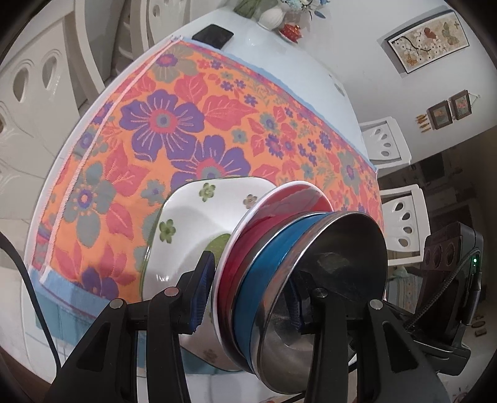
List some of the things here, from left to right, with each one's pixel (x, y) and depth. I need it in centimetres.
floral tablecloth: [191, 111]; 23.6 cm
white plastic chair: [386, 147]; 78.9 cm

